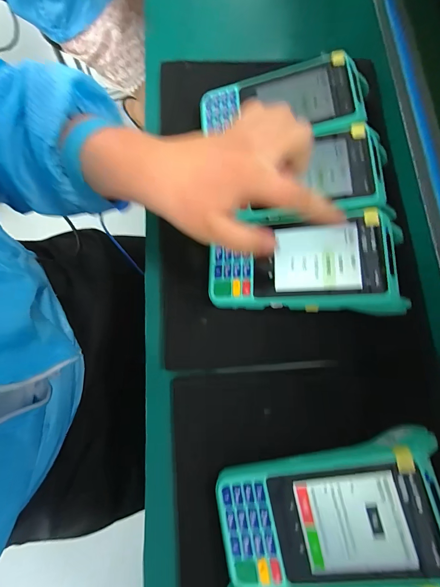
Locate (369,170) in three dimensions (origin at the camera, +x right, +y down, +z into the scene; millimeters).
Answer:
(121, -100, 238)

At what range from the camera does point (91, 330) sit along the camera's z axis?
1.449 ft

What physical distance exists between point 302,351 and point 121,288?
0.293m

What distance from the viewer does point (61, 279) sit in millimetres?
429

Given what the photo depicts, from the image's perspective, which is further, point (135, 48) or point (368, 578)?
point (135, 48)

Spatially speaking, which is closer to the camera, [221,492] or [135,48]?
[221,492]

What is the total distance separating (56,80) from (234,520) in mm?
357

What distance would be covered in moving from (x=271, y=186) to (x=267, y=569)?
25.8 cm

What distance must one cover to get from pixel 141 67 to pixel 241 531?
2.727 ft

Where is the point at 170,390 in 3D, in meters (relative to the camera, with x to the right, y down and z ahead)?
(-0.044, 0.086, 0.263)

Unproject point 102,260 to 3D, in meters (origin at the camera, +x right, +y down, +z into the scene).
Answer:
(-0.176, -0.049, 0.440)

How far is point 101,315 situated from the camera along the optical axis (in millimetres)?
444

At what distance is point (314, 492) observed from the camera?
8.02 inches

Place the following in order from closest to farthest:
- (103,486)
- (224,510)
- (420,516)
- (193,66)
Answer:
(420,516), (224,510), (193,66), (103,486)

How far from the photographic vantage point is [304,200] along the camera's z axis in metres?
0.197

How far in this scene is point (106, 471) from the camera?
39.3cm

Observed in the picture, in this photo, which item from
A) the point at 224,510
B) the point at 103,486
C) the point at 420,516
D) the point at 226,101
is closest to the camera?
the point at 420,516

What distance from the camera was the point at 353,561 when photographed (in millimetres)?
191

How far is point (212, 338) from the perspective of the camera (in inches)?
10.46

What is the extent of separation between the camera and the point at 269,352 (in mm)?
269

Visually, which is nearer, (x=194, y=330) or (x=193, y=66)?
(x=194, y=330)

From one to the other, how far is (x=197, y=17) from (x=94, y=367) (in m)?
0.944

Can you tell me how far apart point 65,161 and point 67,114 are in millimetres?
34
